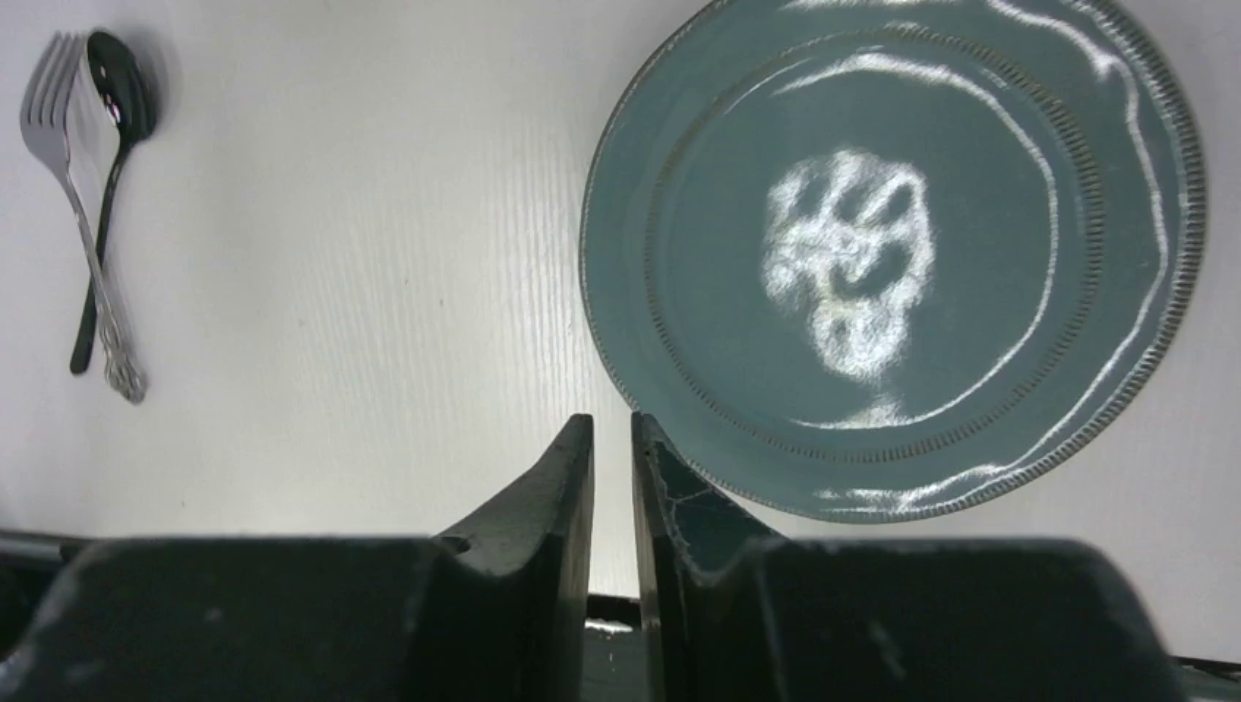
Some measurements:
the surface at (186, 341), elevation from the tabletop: 0.0 inches
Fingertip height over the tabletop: 5.6 inches
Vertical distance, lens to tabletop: 10.9 inches
